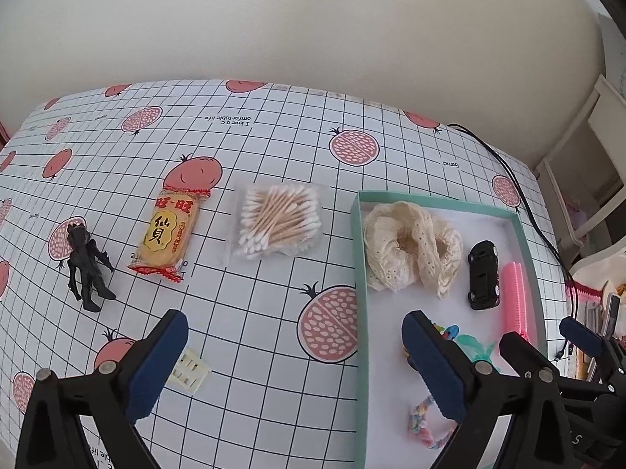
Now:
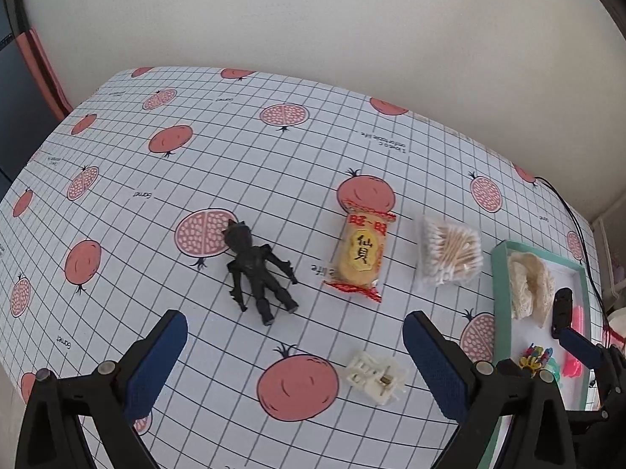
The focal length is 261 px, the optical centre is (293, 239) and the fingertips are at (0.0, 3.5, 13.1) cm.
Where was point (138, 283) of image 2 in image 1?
[27, 289]
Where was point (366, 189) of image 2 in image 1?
[193, 171]
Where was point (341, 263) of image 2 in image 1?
[140, 246]
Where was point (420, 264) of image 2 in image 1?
[231, 237]
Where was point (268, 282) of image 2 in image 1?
[91, 272]
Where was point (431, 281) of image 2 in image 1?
[241, 254]
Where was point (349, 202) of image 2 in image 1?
[167, 187]
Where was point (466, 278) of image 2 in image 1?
[297, 246]
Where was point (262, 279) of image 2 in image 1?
[87, 270]
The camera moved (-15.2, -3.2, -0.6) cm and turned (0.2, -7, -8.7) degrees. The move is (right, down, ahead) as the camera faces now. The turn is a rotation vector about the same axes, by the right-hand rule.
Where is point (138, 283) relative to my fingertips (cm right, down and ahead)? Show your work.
Same point in image 1: (27, 289)
Lens distortion: too large to triangulate
Depth ≈ 23.6 cm
Right of the camera ≈ -16.3 cm
Down from the camera ≈ 4.7 cm
From the fingertips = (right, down, depth) - fingertips = (-16.3, 4.7, 23.6) - (0.0, 3.5, 13.1) = (-16.3, 1.2, 10.5) cm
Is that point where the fingertips would close? no
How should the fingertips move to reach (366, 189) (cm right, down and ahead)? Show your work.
Same point in image 1: (193, 171)
Lens distortion: too large to triangulate
Depth ≈ 29.1 cm
Right of the camera ≈ 8.5 cm
Down from the camera ≈ -5.8 cm
From the fingertips = (right, down, depth) - fingertips = (8.5, -5.8, 29.1) - (0.0, 3.5, 13.1) = (8.5, -9.3, 16.0) cm
Is that point where the fingertips would close? no
